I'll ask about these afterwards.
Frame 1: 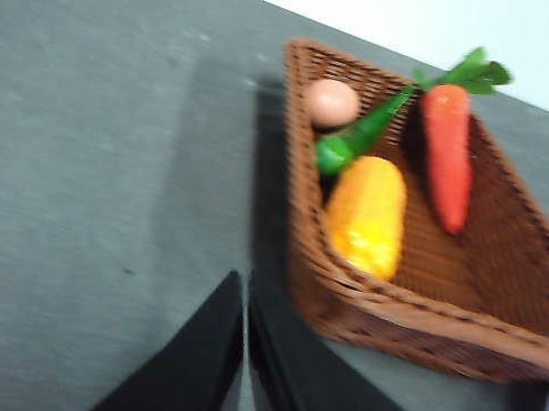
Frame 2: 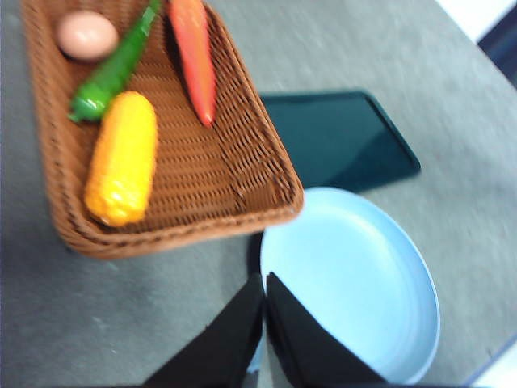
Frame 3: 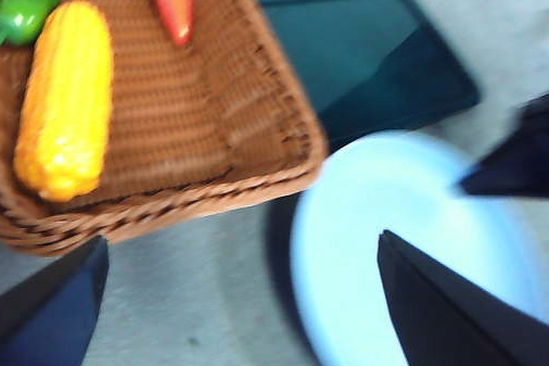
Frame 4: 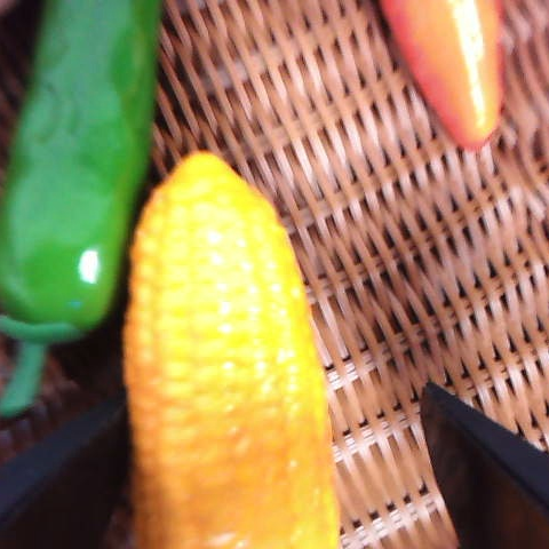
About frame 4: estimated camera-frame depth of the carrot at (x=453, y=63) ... 139 millimetres
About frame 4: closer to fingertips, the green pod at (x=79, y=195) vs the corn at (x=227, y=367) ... the corn
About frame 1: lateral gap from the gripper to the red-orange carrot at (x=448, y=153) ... 166 millimetres right
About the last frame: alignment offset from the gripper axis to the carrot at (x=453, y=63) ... 45 millimetres right / 75 millimetres up
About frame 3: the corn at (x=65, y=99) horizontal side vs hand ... left
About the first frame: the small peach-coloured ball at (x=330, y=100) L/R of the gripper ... right
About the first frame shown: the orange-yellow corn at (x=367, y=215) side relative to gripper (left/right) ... right
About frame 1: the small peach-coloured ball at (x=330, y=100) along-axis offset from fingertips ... 316 millimetres
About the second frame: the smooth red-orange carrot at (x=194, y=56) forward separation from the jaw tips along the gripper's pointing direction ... 317 millimetres
